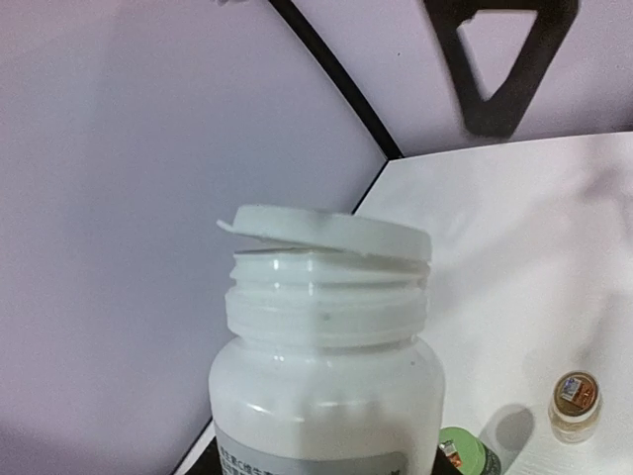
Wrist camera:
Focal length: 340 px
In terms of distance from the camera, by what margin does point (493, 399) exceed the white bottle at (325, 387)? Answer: 255 mm.
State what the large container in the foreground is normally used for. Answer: It is normally used for storing pills, tablets or supplements.
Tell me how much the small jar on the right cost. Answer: Can't tell its price from the photo.
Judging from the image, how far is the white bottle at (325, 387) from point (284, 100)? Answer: 715 mm.
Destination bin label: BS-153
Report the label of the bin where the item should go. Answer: The item should go to the bin labelled BS-153.
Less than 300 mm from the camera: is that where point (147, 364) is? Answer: No.
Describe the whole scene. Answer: A white plastic bottle with its flip lid slightly raised fills the lower middle of the view. Behind it is a white surface with a small brown-topped jar and a green-topped item, next to pale walls with a black strip along their join. A dark, triangular-shaped part hangs in at the top right.
